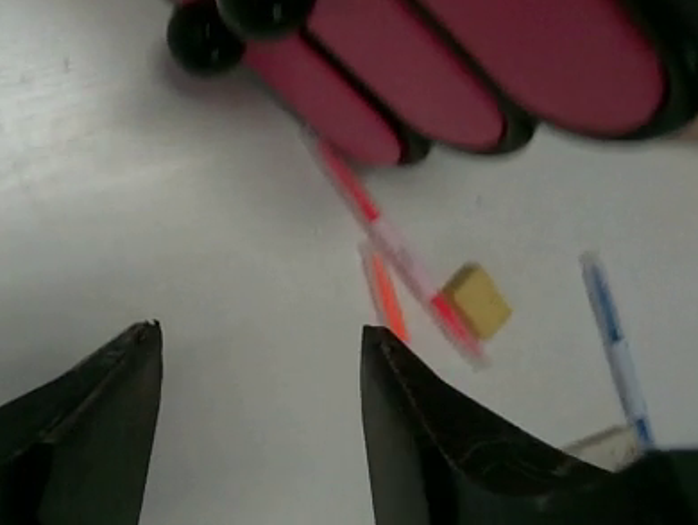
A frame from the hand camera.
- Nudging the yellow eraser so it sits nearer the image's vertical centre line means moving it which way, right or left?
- left
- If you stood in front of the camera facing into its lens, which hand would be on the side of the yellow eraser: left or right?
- left
